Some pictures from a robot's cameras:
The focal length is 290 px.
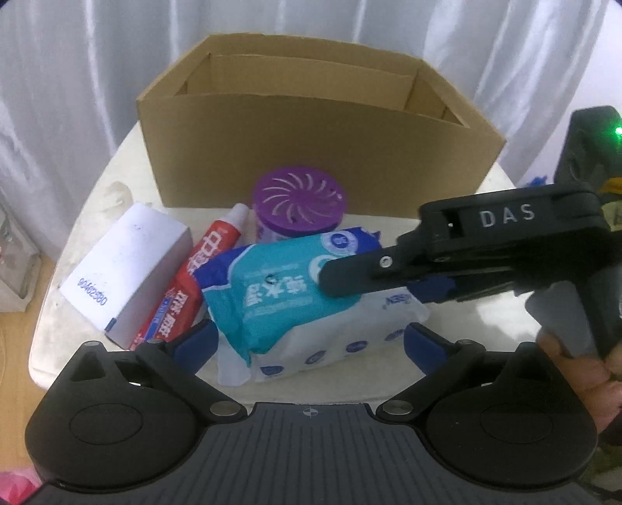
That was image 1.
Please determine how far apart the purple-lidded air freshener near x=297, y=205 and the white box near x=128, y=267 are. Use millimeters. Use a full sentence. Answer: distance from the purple-lidded air freshener near x=297, y=205 to the white box near x=128, y=267 is roughly 124 mm
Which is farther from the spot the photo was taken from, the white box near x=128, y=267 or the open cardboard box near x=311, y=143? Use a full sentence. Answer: As for the white box near x=128, y=267 and the open cardboard box near x=311, y=143, the farther away is the open cardboard box.
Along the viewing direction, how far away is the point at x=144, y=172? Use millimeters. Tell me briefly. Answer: The point at x=144, y=172 is at a depth of 271 mm.
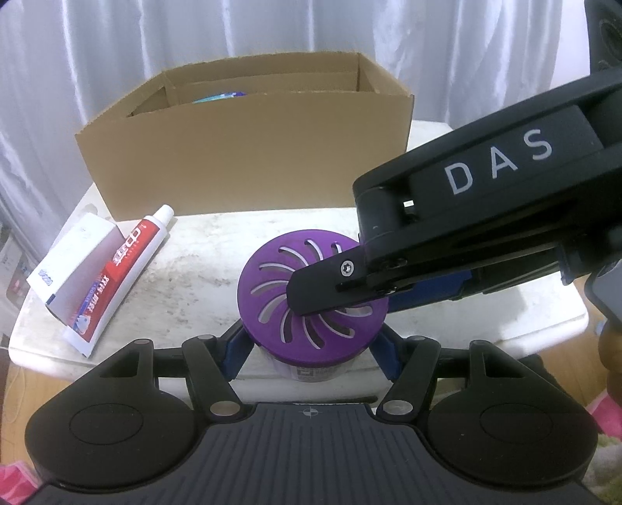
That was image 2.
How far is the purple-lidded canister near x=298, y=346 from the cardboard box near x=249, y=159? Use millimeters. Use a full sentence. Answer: The segment joining the purple-lidded canister near x=298, y=346 and the cardboard box near x=249, y=159 has a length of 183 mm.
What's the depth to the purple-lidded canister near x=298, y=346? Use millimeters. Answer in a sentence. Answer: The camera's distance to the purple-lidded canister near x=298, y=346 comes out to 108 mm.
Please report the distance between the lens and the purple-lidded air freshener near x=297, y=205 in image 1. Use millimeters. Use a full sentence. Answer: The distance from the camera to the purple-lidded air freshener near x=297, y=205 in image 1 is 197 mm.
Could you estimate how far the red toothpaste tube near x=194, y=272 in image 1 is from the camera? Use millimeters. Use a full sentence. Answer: The red toothpaste tube near x=194, y=272 in image 1 has a depth from the camera of 181 mm.
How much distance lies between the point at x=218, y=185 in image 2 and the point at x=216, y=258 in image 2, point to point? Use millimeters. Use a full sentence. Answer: distance from the point at x=218, y=185 in image 2 to the point at x=216, y=258 in image 2 is roughly 74 mm
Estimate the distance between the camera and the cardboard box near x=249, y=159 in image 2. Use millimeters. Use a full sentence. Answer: Along the camera's viewing axis, the cardboard box near x=249, y=159 in image 2 is 238 mm out.
